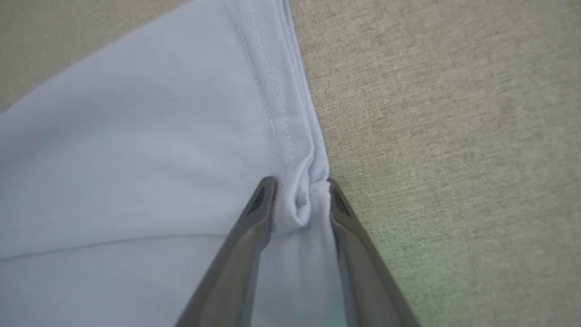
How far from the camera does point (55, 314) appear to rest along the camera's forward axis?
137mm

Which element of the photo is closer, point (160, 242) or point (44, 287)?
point (160, 242)

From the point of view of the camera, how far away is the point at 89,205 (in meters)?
0.13

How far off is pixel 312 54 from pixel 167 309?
14.9 cm

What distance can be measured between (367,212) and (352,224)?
0.02 m

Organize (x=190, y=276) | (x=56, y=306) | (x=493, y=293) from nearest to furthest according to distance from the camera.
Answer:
1. (x=493, y=293)
2. (x=190, y=276)
3. (x=56, y=306)

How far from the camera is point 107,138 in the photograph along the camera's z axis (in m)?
0.13

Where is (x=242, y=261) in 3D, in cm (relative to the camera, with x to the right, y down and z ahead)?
(-1.5, 3.0, 6.8)

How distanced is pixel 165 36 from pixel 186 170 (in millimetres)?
76

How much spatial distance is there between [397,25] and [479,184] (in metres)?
0.07

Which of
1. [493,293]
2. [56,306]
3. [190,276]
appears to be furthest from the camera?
[56,306]

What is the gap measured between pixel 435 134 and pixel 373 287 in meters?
0.06

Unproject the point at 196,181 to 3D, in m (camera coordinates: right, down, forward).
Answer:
(-0.048, 0.010, 0.113)

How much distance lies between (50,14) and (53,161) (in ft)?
0.35

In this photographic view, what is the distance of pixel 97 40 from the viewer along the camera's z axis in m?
0.13

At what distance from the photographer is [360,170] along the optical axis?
0.09 m

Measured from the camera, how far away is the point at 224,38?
0.11 m

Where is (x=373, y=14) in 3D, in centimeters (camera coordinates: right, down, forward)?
(3.6, -6.5, 9.6)

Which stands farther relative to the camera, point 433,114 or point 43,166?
point 43,166

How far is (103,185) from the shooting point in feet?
0.42

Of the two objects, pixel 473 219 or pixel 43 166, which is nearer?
pixel 473 219

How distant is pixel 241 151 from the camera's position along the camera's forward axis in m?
0.11

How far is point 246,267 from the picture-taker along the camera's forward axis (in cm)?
6.9
